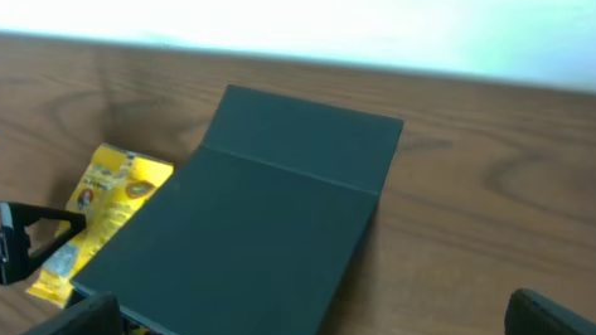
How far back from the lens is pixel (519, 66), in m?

about 0.362 metres

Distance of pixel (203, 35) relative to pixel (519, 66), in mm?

about 338 millimetres

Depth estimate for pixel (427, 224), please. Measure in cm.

about 34.6 centimetres

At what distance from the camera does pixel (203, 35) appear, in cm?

about 48.3 centimetres

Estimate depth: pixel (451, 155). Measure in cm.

about 36.1 centimetres

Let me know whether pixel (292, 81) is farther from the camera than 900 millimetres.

no

